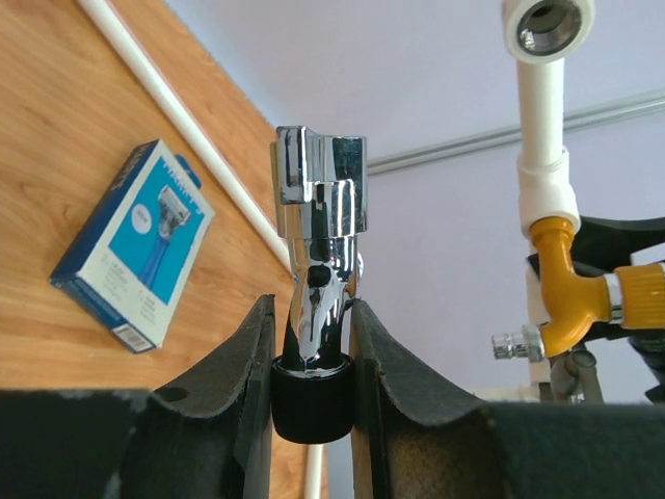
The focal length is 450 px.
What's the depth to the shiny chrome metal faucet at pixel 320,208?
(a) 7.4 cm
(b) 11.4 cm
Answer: (b)
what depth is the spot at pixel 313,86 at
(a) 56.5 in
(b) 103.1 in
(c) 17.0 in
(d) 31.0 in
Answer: (d)
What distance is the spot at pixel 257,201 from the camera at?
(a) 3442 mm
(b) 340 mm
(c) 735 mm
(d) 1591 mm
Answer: (c)
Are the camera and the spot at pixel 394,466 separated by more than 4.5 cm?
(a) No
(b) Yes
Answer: (b)
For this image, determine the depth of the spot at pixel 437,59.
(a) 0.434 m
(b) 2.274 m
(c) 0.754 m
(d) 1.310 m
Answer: (c)
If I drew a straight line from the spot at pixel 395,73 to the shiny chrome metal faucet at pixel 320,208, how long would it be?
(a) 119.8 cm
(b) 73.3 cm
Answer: (b)
